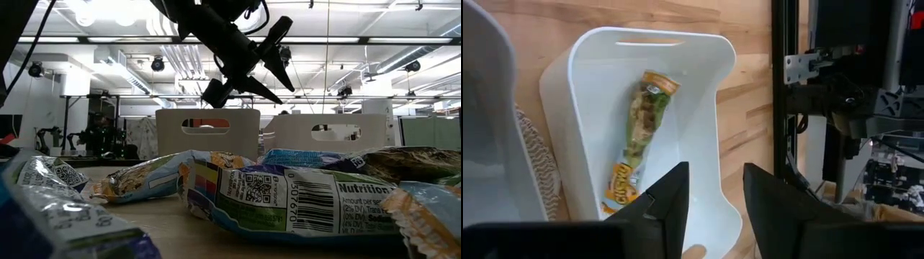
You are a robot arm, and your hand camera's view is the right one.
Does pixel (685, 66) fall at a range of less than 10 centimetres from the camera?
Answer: nope
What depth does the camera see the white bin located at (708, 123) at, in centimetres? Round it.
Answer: 23 centimetres
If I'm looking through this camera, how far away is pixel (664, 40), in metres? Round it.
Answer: 0.18 metres
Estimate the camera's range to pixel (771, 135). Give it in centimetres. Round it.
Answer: 44 centimetres
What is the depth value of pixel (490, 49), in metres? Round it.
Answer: 0.09 metres
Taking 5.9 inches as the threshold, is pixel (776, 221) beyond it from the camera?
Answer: nope
